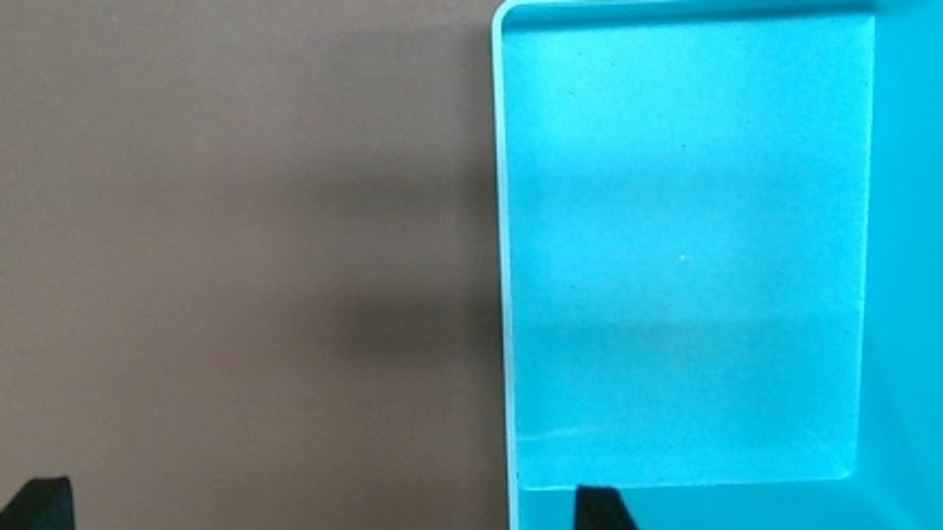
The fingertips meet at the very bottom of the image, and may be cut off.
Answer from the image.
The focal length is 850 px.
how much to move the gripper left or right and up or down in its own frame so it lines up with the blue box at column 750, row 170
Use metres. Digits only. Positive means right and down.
0.233, -0.035
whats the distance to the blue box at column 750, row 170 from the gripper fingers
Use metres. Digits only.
0.423
